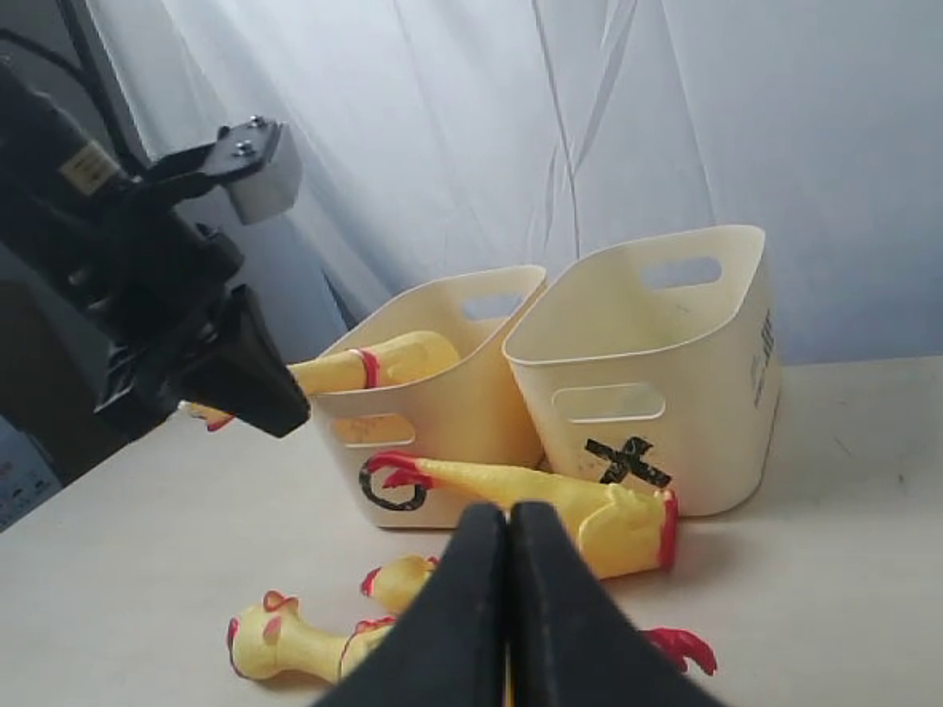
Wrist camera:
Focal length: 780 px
> How far does the red feet at column 693, row 647 sit to either side of the jaws (m)? Tell me briefly.
Probably 0.095 m to the right.
> How far must you still advance to be level with the red feet at column 693, row 647 (m)? Tell me briefly.
Around 0.222 m forward.
> Estimate the vertical offset, in the gripper's own frame, from the end-effector axis to the red feet at column 693, row 647. Answer in m. Tell me briefly.
You need 0.208 m down.
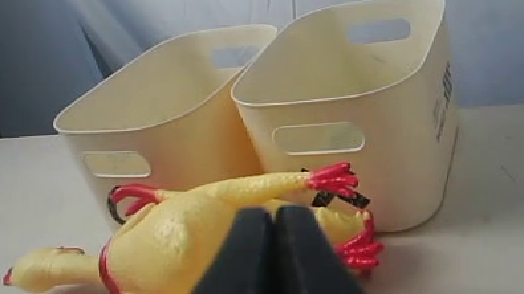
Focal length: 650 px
> How far does the red feet at column 333, row 179 sit to either side of the jaws (m)? Tell me briefly.
Probably 0.044 m to the right.
> How far must you still advance to be level with the red feet at column 333, row 179 (m)? Tell me briefly.
Around 0.302 m forward.
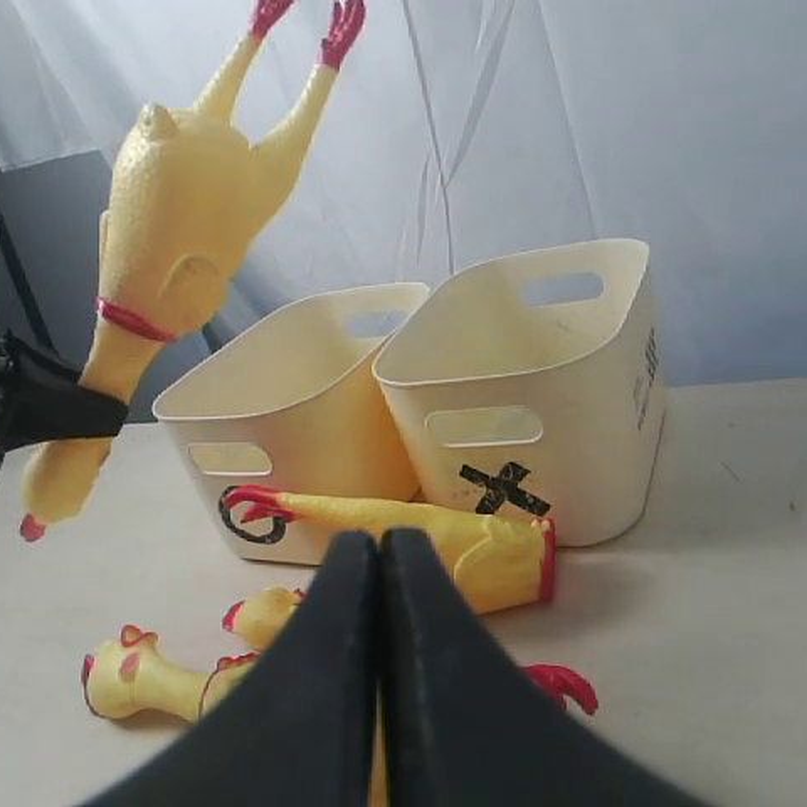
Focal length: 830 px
> How far does the red feet at column 562, row 681 sit to either side of the jaws (m)? Tell me briefly.
Probably 0.087 m to the right.
> How far must you still advance to be level with the red feet at column 562, row 681 (m)? Tell me briefly.
Around 0.213 m forward.
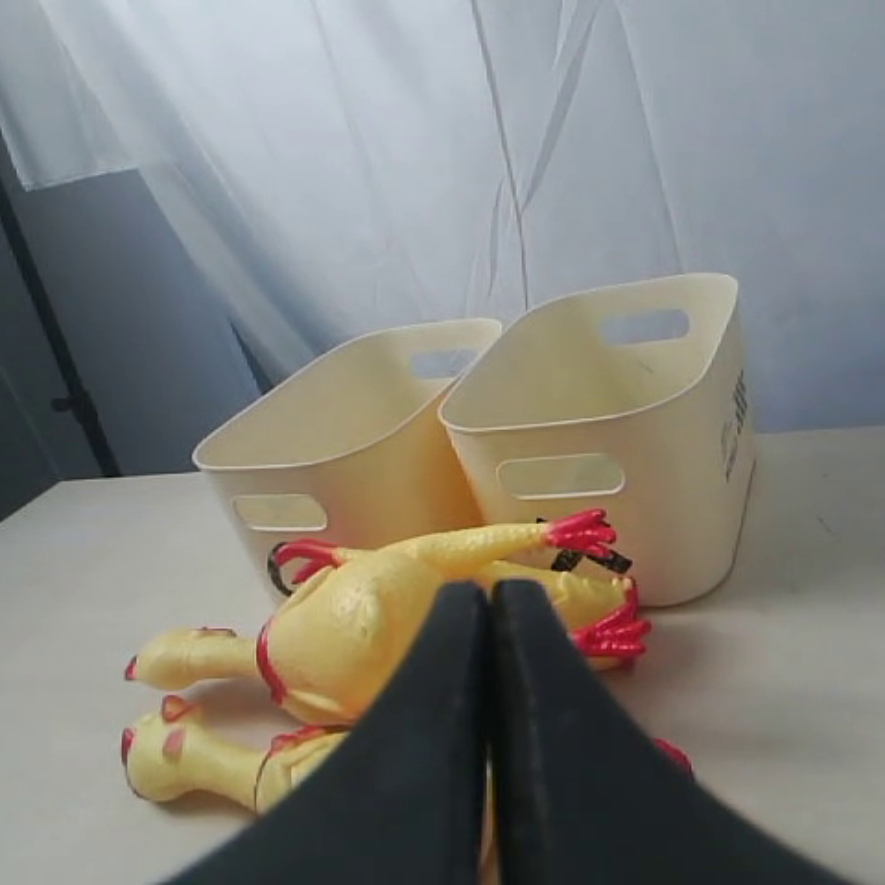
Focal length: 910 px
> How far does the red feet at column 585, row 533 sit to either side of the jaws (m)? Tell me briefly.
Probably 0.050 m to the right.
> How far must you still advance to be level with the red feet at column 585, row 533 (m)? Tell me briefly.
Around 0.300 m forward.
